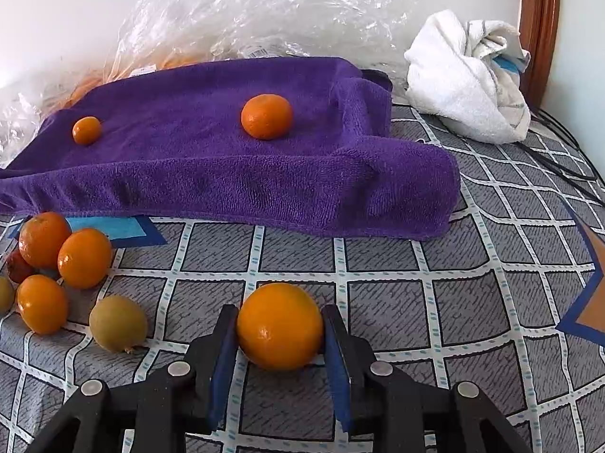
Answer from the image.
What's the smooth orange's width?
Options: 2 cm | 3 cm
3 cm
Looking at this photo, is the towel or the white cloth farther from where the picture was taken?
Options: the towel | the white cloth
the white cloth
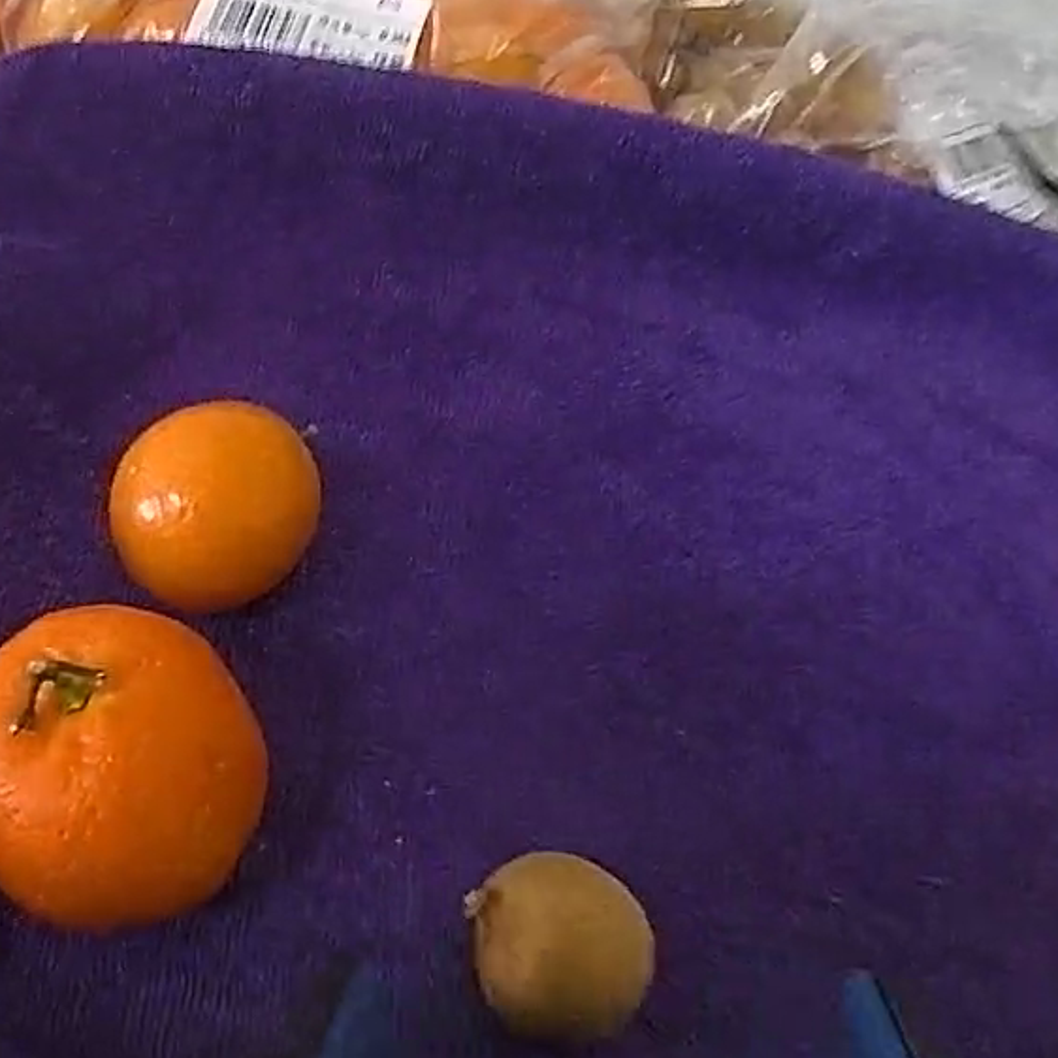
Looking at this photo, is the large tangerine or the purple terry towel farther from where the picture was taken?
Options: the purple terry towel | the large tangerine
the purple terry towel
